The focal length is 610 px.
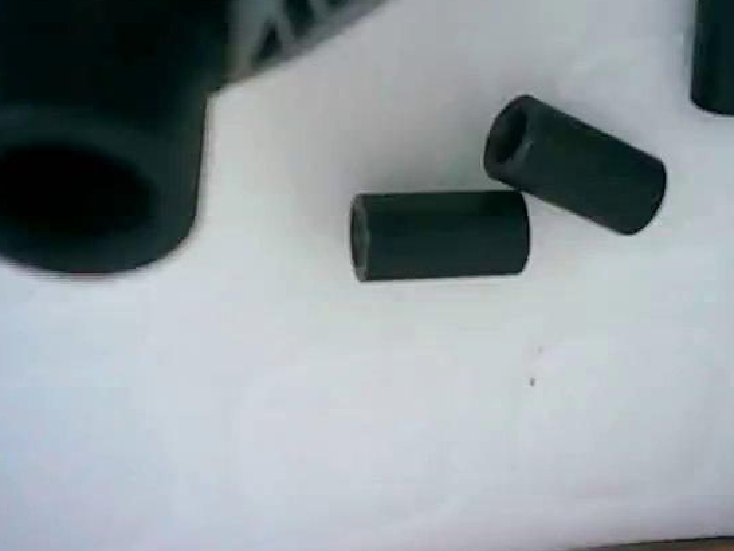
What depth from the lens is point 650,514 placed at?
0.216m

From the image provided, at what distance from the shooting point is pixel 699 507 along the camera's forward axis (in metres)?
0.216

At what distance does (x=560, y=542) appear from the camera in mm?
217

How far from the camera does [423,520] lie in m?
0.218
